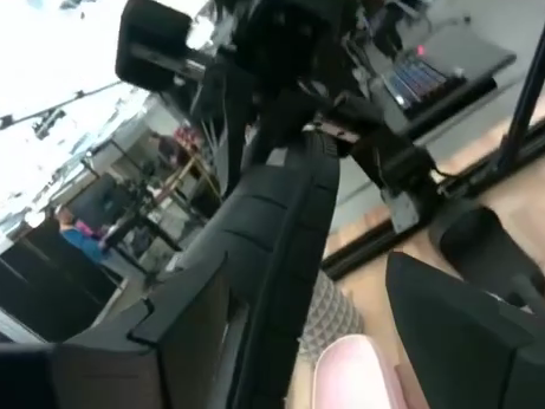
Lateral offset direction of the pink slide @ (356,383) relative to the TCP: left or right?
right
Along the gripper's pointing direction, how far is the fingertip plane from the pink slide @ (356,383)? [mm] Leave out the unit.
160
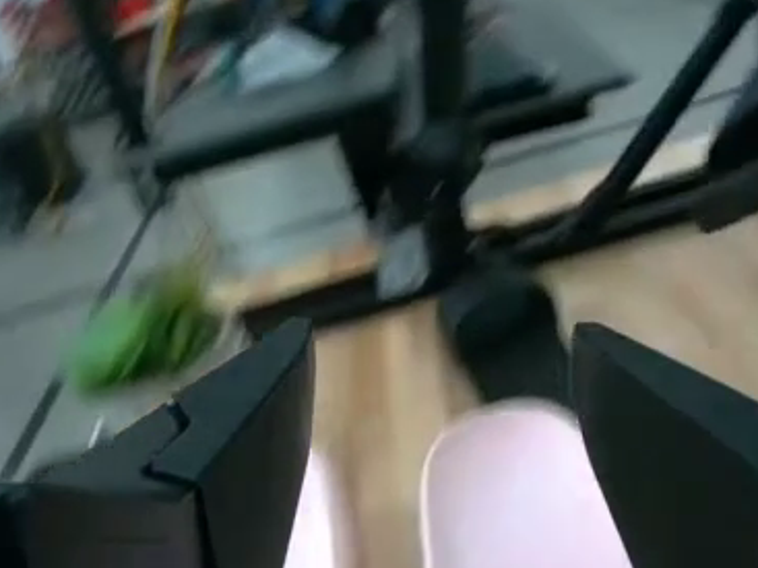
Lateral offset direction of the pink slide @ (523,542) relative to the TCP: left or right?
right
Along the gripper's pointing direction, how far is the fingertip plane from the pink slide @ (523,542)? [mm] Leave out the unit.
91
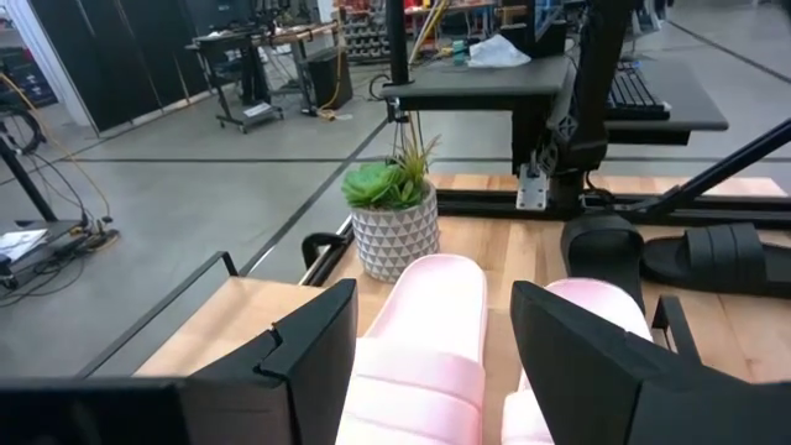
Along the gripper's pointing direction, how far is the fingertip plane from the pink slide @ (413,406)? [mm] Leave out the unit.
85
